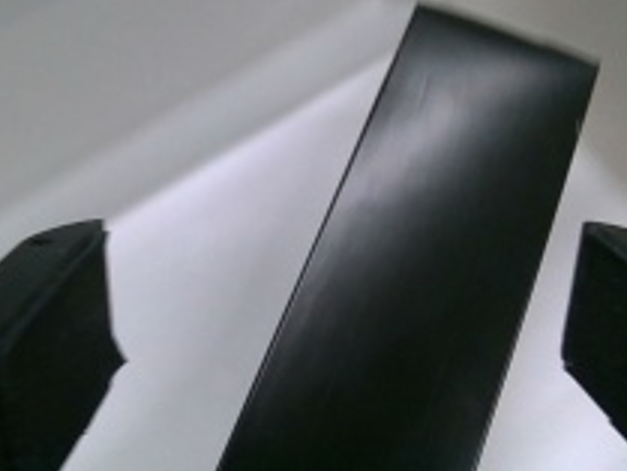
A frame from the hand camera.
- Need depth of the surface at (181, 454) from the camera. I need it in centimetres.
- That's 18.1 centimetres.
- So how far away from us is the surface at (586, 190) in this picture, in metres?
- Its depth is about 0.213 metres.
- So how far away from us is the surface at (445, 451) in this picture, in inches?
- Somewhere near 4.5 inches.
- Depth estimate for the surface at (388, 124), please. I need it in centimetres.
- The camera is 13.7 centimetres from the surface at (388, 124).
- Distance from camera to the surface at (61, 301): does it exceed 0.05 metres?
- yep
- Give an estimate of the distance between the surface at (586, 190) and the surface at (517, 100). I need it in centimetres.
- Best guess: 8.7 centimetres.
